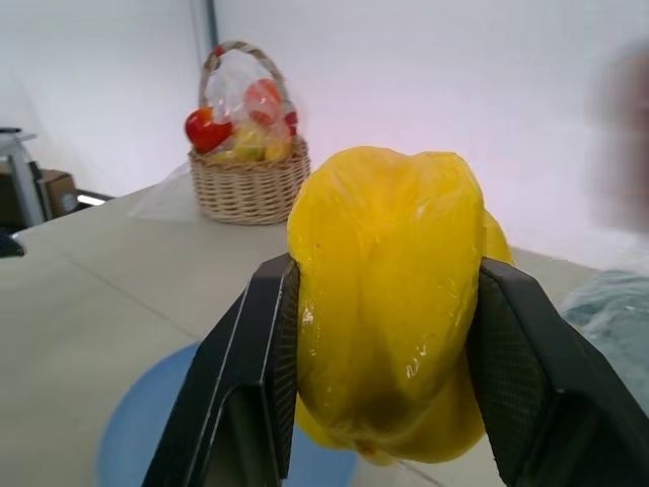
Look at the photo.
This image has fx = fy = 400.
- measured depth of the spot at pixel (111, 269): 54.2 cm
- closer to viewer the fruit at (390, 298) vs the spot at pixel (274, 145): The fruit at (390, 298)
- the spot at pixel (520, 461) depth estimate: 6.4 cm
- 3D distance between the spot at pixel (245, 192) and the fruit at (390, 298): 56.3 cm
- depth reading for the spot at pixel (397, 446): 8.0 cm
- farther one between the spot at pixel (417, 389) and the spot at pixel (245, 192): The spot at pixel (245, 192)
